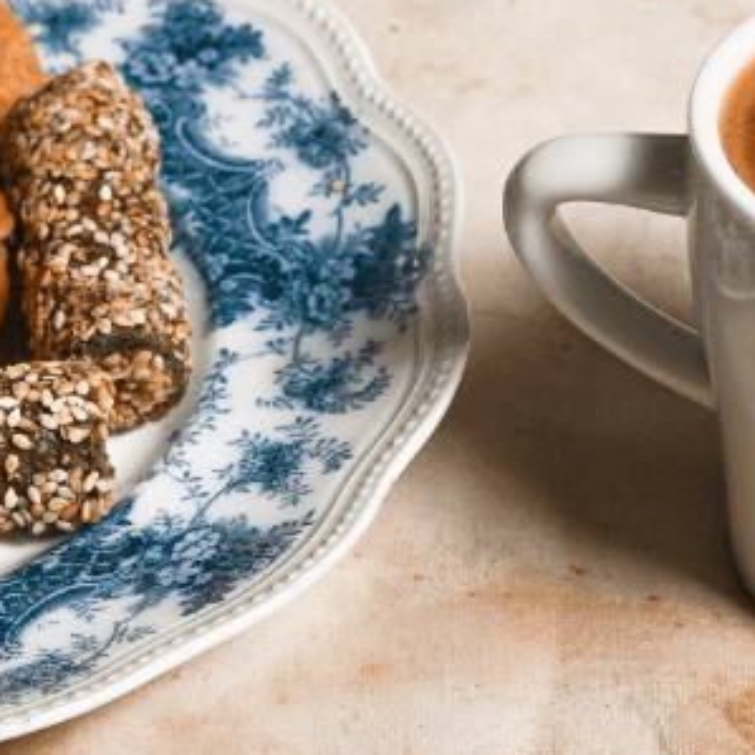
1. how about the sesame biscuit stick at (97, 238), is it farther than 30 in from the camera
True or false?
False.
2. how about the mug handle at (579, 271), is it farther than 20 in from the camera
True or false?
False.
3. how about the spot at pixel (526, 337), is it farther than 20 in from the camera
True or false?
False.
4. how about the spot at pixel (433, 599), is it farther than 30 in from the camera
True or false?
False.
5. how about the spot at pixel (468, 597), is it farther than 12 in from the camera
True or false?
True.
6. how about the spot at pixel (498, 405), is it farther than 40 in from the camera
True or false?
False.
